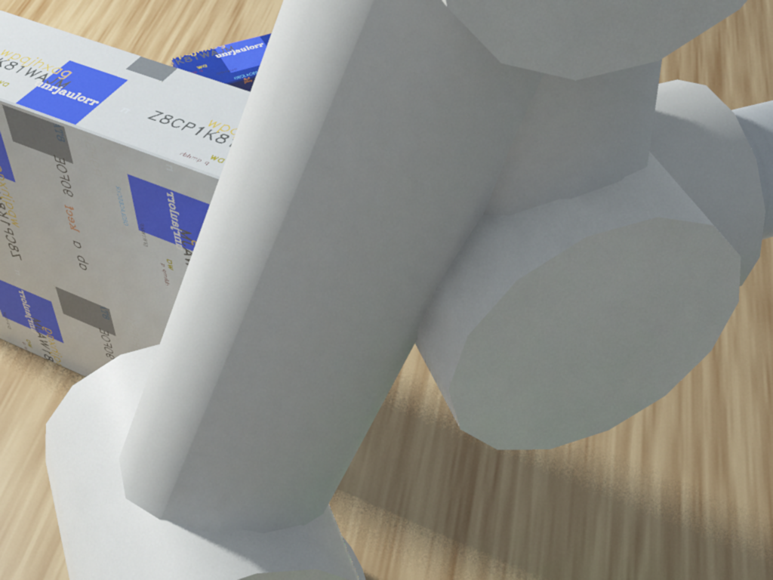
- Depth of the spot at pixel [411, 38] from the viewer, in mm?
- approx. 272 millimeters
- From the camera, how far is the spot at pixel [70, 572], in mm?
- approx. 417 millimeters
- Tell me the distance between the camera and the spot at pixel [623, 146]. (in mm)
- approx. 318 millimeters
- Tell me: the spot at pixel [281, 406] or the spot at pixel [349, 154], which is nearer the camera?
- the spot at pixel [349, 154]
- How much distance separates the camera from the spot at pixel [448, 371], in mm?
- approx. 336 millimeters
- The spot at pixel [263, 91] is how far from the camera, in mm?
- approx. 309 millimeters
